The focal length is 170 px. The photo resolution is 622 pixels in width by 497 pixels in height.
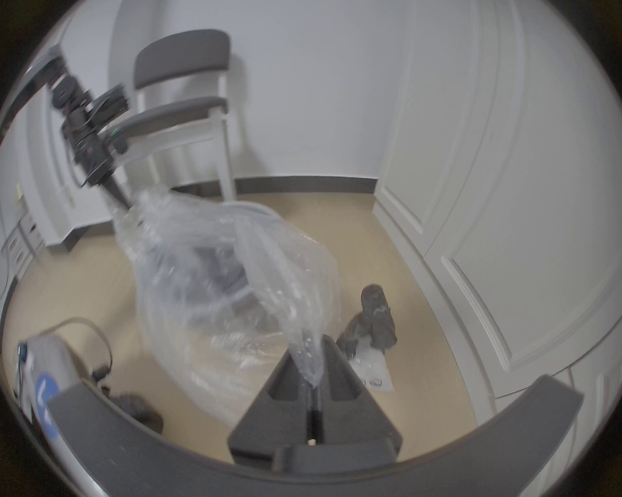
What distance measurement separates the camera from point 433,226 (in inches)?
15.14

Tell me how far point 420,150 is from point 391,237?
1.118 ft

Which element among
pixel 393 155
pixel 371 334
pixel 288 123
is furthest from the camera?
pixel 288 123

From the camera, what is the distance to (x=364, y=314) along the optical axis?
26.6cm

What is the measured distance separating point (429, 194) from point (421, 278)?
247 millimetres

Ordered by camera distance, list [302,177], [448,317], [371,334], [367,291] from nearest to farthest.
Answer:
1. [371,334]
2. [367,291]
3. [448,317]
4. [302,177]

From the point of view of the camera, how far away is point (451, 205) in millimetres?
316

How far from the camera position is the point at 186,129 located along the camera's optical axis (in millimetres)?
269

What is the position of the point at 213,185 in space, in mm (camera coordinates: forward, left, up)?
(764, 504, 330)

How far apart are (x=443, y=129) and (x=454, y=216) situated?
0.730 ft

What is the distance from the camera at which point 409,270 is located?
515 millimetres

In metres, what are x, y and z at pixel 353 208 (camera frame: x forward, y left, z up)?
(0.801, -0.210, 0.202)

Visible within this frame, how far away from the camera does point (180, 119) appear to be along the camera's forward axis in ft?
0.79

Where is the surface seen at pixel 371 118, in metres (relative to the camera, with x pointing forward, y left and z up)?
(0.646, -0.288, 0.624)

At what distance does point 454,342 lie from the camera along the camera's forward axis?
0.30 metres

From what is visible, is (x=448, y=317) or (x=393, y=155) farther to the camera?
(x=393, y=155)

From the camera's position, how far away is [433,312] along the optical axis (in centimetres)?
39.5

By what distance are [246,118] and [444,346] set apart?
109.1cm

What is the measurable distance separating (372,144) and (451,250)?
67.9 cm

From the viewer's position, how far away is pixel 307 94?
563 mm

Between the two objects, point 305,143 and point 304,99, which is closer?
point 304,99

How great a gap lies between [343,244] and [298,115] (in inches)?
23.78

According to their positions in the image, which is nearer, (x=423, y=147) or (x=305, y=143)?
(x=423, y=147)
